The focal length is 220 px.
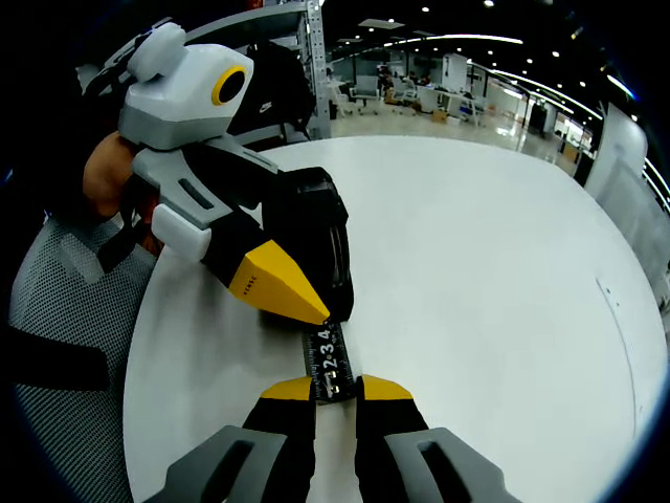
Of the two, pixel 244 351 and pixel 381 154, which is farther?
pixel 381 154

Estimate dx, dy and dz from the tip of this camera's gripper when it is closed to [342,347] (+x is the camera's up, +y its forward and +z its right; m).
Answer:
(0.016, -0.006, -0.001)

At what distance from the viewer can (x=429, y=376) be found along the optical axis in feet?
0.410

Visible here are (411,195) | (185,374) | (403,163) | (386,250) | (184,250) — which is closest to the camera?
(184,250)

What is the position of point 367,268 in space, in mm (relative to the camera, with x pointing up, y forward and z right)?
(-2, 186, 25)

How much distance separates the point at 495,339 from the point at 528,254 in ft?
0.439

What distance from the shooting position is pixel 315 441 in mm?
103

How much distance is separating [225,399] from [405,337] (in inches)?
5.30

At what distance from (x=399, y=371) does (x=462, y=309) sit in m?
0.073

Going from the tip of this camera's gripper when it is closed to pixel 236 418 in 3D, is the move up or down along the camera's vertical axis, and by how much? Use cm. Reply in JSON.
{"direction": "down", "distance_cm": 4.0}

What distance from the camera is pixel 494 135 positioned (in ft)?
9.382

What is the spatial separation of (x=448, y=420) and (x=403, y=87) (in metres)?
4.791

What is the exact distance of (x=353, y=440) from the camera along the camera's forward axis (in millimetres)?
103

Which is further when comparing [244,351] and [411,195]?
[411,195]

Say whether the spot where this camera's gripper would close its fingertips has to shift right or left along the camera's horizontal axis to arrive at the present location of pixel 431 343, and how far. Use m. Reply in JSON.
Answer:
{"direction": "right", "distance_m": 0.062}

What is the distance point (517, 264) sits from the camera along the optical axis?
18.0 centimetres

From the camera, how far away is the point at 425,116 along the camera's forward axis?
124.82 inches

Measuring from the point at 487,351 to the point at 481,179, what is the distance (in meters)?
0.300

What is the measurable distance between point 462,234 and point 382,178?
137mm

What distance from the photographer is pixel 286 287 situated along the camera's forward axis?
103 mm

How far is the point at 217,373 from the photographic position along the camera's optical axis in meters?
0.131

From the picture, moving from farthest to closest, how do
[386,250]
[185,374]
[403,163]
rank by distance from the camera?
1. [403,163]
2. [386,250]
3. [185,374]

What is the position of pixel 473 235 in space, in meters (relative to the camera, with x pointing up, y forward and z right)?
(0.034, 0.209, 0.149)

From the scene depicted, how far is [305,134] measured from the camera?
0.831 m

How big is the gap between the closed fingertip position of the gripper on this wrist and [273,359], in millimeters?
51

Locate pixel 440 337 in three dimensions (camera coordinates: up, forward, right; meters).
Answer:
(-0.052, 0.142, 0.074)

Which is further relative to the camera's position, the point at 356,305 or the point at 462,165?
the point at 462,165
